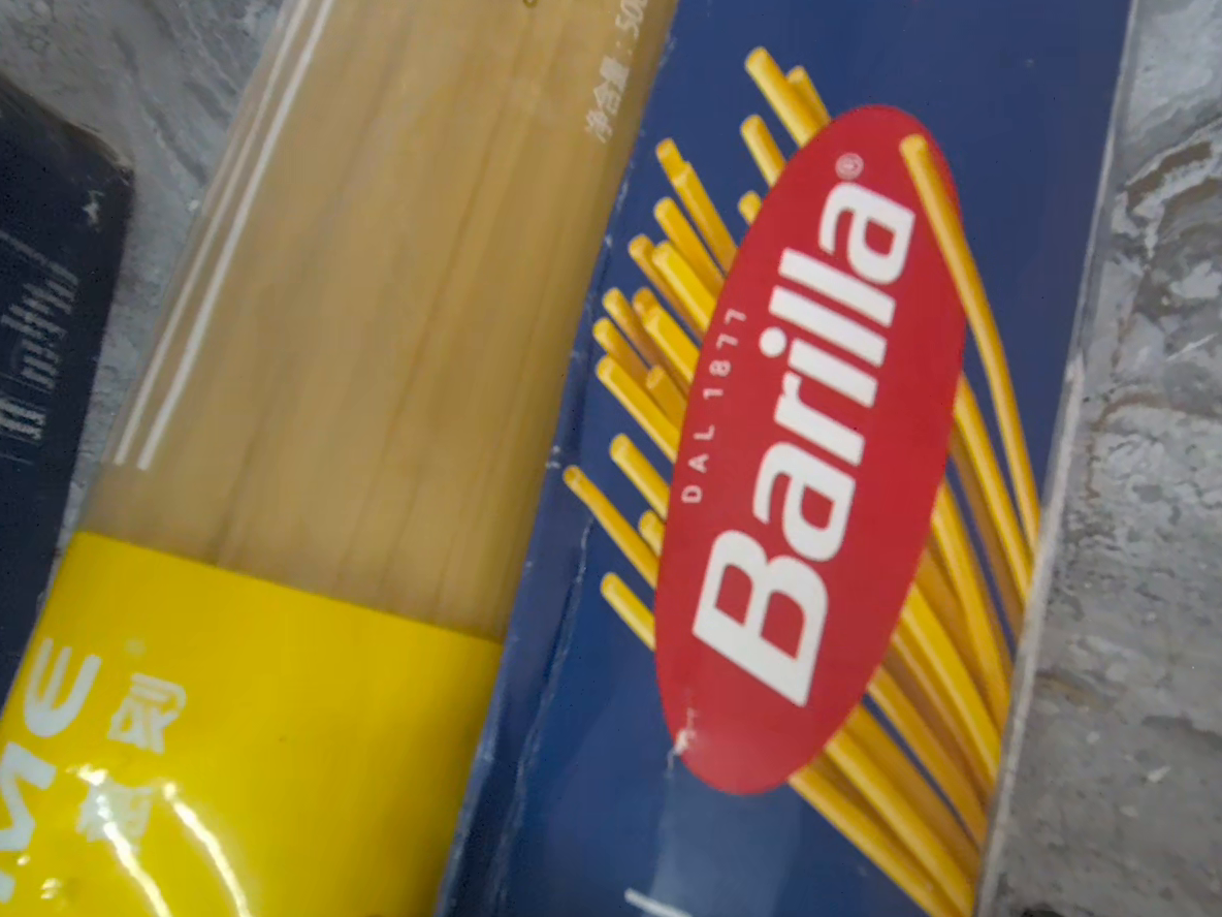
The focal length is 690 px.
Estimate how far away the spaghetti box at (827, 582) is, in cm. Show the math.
True size: about 6.4 cm
Edge pixels: (538, 525), (1031, 623)
Size in the image = sqrt((1031 - 538)^2 + (623 - 525)^2) = 503 px
Distance = focal length * true size / size in the image = 690 * 6.4 / 503 = 8.8 cm
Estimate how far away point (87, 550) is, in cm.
10.5
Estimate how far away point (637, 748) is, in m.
0.08
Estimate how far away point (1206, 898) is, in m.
0.10
